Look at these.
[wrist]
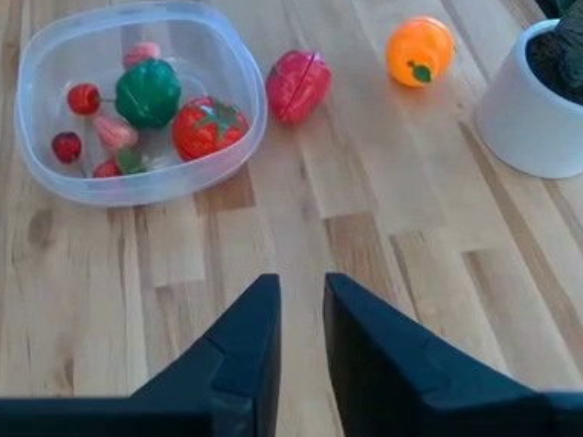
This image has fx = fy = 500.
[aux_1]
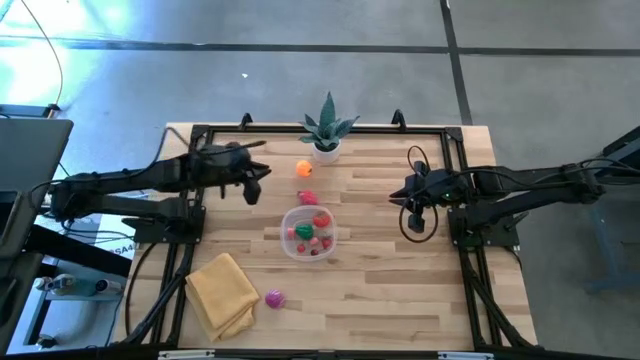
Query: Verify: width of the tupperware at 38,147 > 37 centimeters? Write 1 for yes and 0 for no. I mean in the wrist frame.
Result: 0
